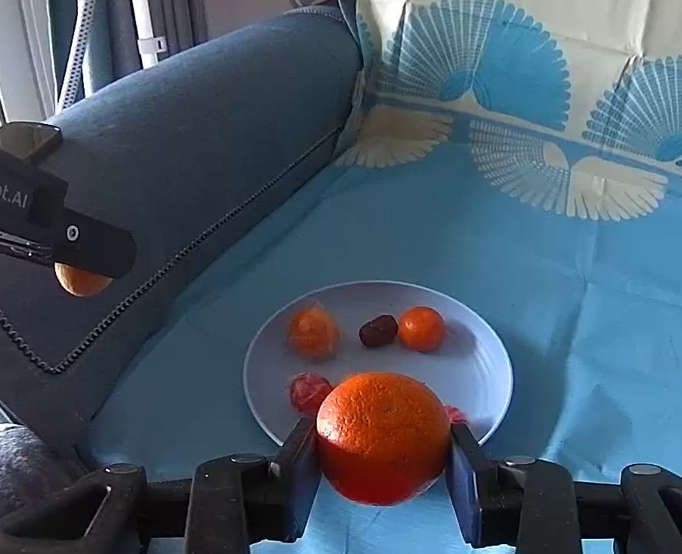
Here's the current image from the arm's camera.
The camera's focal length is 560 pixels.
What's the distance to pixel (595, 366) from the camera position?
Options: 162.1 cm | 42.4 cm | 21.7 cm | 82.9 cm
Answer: 42.4 cm
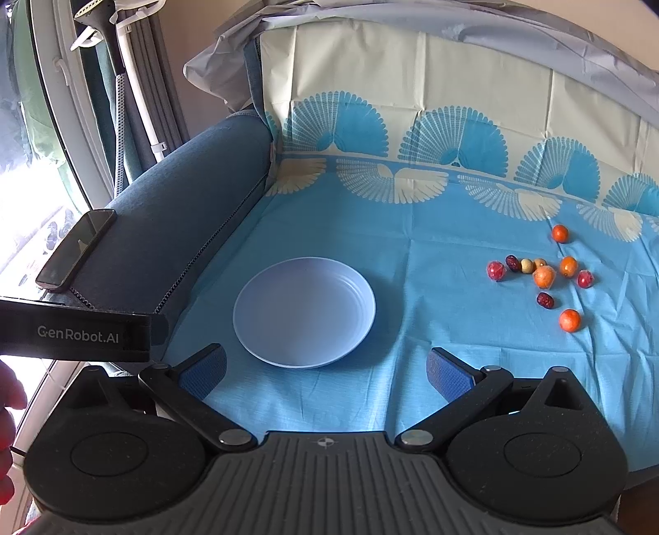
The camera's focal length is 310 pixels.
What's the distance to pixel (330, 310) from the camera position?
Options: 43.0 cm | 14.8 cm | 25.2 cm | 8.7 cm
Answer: 43.0 cm
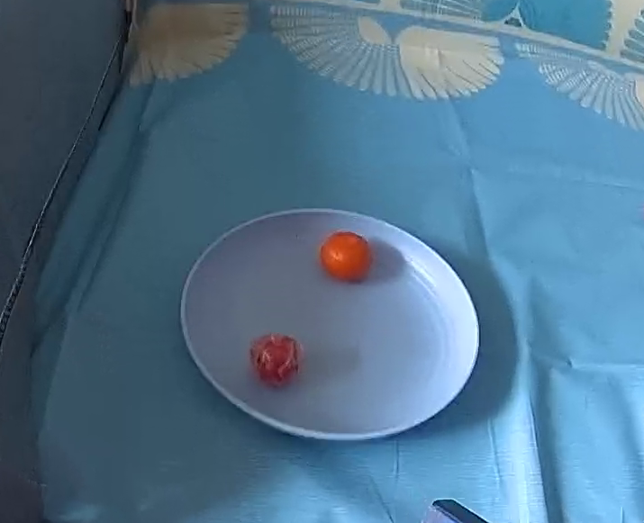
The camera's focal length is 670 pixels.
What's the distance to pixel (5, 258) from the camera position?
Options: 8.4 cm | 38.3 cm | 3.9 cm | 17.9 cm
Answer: 38.3 cm
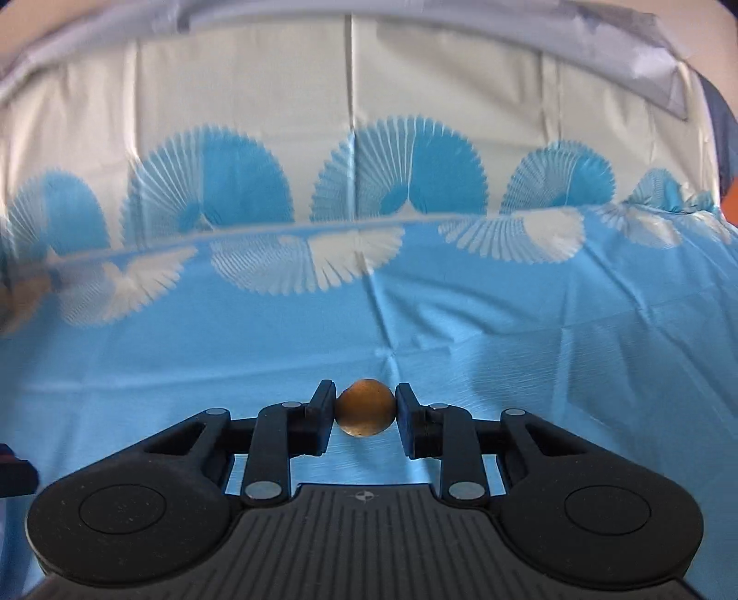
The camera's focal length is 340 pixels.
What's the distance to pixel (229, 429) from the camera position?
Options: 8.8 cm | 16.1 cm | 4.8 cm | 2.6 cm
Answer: 8.8 cm
